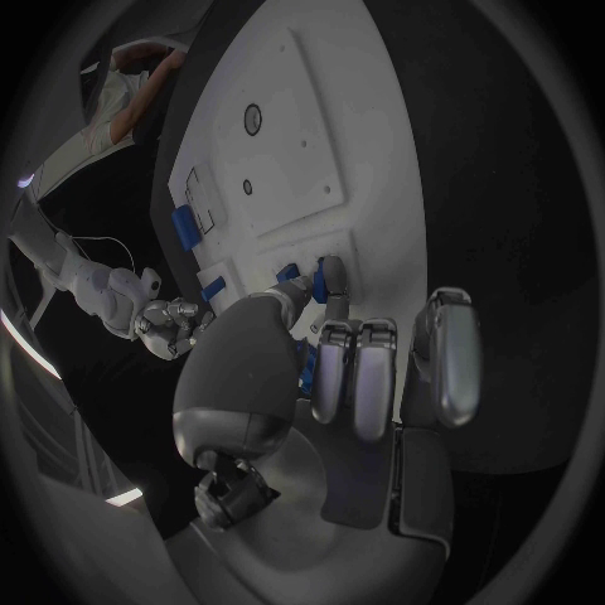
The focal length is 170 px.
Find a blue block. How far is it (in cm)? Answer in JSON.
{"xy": [185, 226], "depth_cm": 22.9}
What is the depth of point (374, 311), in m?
0.14
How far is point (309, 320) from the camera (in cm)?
19.1
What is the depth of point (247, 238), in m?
0.19
